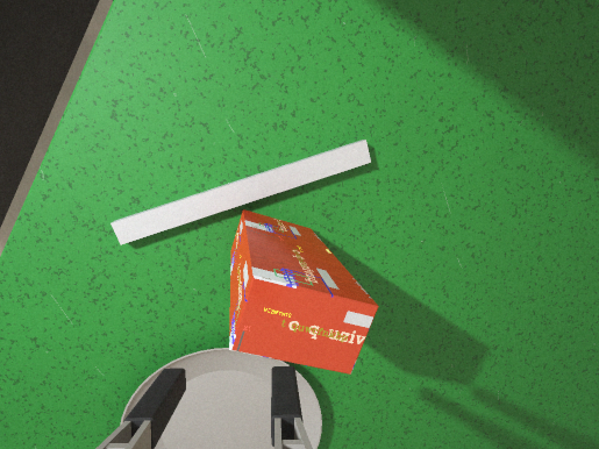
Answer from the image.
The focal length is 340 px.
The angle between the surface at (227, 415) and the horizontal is 0 degrees.
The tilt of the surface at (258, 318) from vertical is 90 degrees.
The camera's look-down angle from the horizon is 72 degrees.
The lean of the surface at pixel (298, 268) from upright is 0 degrees.
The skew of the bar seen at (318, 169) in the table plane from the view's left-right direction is 16 degrees.
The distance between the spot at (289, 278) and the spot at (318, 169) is 131 mm.
